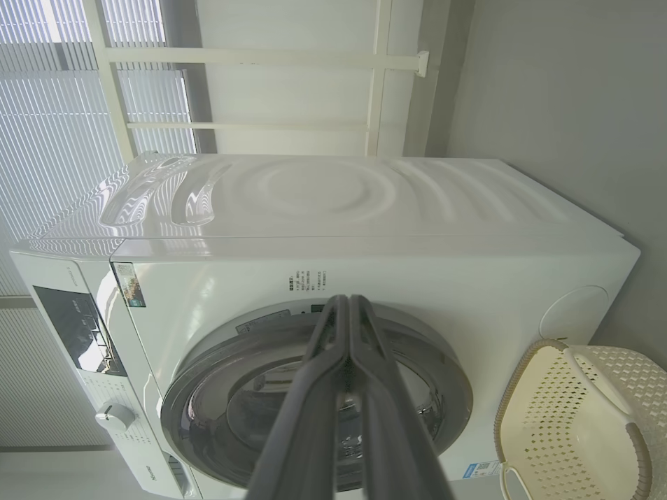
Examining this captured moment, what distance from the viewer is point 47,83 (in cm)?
140.0

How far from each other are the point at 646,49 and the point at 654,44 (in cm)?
1.4

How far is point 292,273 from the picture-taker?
1.463 ft

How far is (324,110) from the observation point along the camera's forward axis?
1472mm

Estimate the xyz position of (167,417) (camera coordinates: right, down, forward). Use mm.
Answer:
(-255, 257, 511)

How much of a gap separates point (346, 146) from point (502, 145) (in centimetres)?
76.8

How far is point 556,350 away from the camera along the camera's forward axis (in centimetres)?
50.9

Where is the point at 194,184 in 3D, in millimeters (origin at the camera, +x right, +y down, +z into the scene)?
(-255, -120, 647)

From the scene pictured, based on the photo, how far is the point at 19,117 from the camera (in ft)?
4.715

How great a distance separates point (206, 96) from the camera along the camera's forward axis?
4.659 ft

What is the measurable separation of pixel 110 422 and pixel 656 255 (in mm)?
910

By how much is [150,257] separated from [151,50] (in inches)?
44.07

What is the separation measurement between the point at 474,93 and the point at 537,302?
79.4 cm

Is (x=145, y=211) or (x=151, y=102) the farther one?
(x=151, y=102)

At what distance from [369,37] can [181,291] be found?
127.8 cm

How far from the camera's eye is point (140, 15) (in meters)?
1.265

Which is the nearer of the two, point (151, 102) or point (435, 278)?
point (435, 278)

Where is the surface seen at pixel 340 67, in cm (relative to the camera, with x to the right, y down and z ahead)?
(2.6, -71.2, 139.9)

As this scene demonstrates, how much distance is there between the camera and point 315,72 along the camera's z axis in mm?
1401

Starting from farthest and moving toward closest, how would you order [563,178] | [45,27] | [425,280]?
[45,27] → [563,178] → [425,280]

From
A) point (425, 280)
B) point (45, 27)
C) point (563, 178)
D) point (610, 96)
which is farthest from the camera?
point (45, 27)

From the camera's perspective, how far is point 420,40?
130.9 centimetres

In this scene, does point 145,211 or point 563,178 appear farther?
point 563,178
